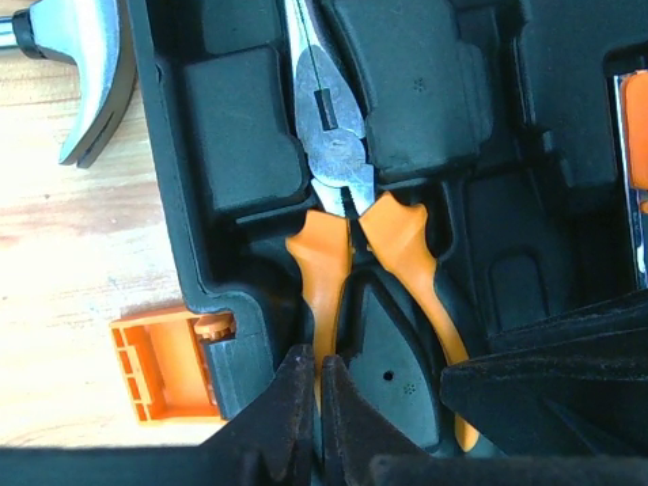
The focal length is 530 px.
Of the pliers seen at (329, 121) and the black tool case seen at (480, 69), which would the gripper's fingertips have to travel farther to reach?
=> black tool case
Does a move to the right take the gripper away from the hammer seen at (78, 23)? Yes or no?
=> yes
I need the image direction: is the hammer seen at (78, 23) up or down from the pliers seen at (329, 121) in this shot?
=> up
